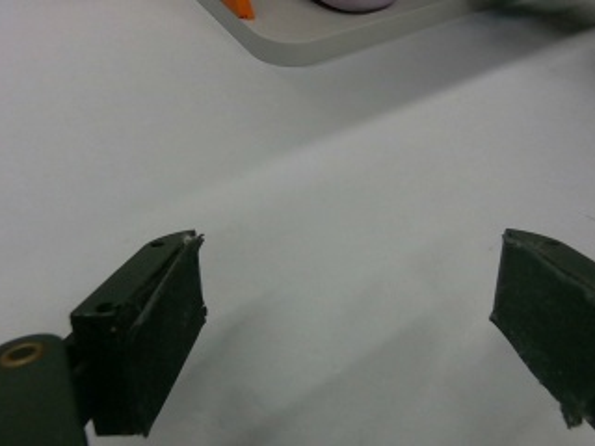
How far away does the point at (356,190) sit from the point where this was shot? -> Roughly 5.9 inches.
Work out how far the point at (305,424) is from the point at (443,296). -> Roughly 2.3 inches.
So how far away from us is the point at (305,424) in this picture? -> Roughly 4.1 inches.
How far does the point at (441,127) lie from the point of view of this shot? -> Roughly 6.9 inches.
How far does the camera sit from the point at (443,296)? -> Roughly 5.0 inches.
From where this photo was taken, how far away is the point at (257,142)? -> Roughly 6.4 inches.
